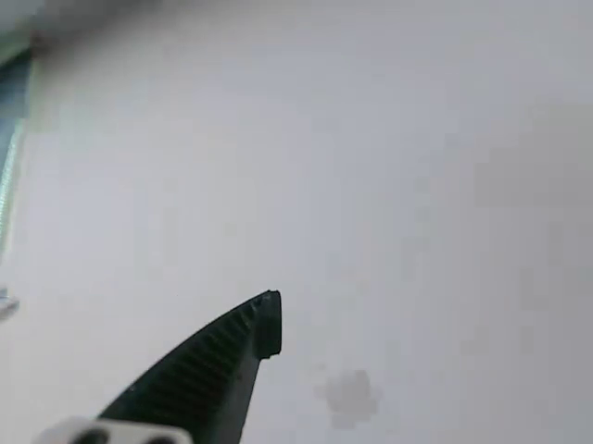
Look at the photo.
1. Is the spot at 367,217 nearer the camera than the spot at 238,41 is?
Yes
2. quick q: the spot at 286,111 under 1 meter from the cam?
Yes
3. I'd like the distance from the camera to the spot at 122,245. Roughly is fine. Reply in plain English.
About 0.62 meters from the camera.
4. Compare the depth of the spot at 368,164 and the spot at 101,138; which is closer to the camera? Reply in plain English.
Closer: the spot at 368,164
5. What's the range from the camera to the spot at 73,241? Roughly is fine. Reply in plain English.
Close to 0.66 meters.
6. Distance from the spot at 101,138 to the spot at 73,241? Roughly is fine. Reply in plain English.
I'd say 0.19 meters.
7. Next, the distance between the spot at 238,41 and the spot at 286,111. Roughly is fine. Reply in plain English.
The distance is about 0.18 meters.
8. From the spot at 122,245, how far is the spot at 367,217? Roughly is fine. Reply in plain English.
Roughly 0.37 meters.
